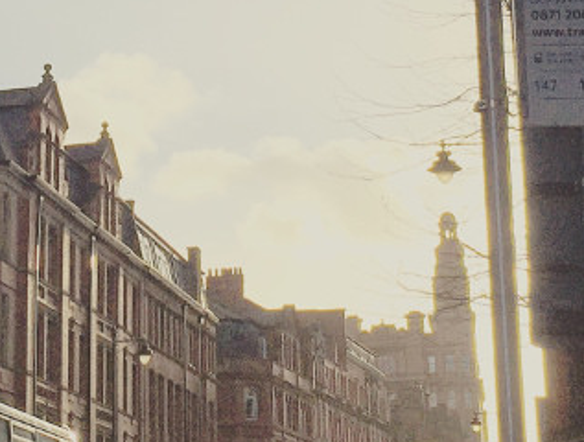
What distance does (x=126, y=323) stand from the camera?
60288 millimetres

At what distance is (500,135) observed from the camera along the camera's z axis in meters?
6.69

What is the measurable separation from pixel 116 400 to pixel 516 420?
52032mm

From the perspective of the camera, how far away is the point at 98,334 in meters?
55.6

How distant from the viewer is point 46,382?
4876 cm

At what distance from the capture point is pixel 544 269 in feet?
19.1

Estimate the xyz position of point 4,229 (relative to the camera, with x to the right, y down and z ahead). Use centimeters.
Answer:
(-944, 27, 4552)

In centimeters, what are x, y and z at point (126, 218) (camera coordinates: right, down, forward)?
(-733, -12, 6166)

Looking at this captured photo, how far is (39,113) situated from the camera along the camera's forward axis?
4963cm

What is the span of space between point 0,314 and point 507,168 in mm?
39464

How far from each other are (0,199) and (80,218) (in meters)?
7.56

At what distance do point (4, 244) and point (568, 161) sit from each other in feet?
134

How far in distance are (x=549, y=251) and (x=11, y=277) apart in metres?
41.3

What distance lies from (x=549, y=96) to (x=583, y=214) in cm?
57

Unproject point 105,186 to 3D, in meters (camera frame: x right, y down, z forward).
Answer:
(-7.76, -1.42, 58.08)

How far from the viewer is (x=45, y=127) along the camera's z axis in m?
50.4

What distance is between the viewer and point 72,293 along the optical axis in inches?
2082

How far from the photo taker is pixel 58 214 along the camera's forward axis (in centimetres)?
5109
